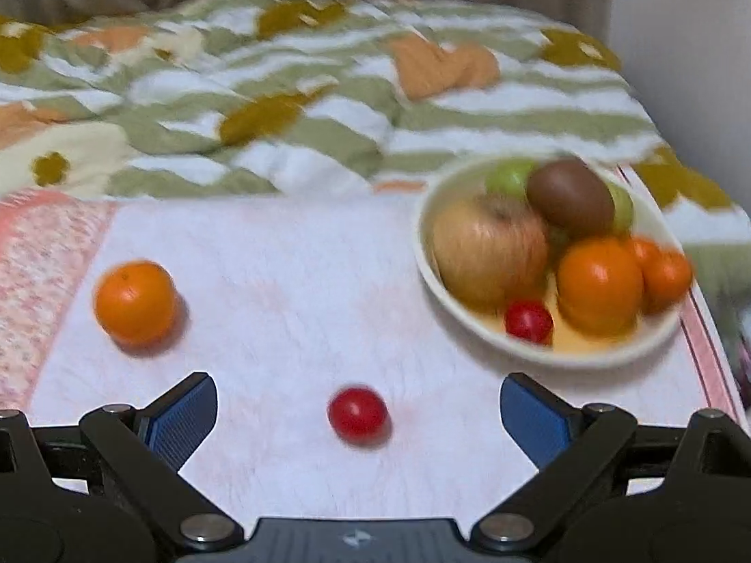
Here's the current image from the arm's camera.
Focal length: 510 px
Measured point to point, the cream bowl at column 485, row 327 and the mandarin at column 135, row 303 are 20.8 centimeters apart.
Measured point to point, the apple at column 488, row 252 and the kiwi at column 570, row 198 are 6.6 centimeters apart.
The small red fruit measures 3.3 centimeters across.
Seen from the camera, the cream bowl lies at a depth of 27.7 centimeters.
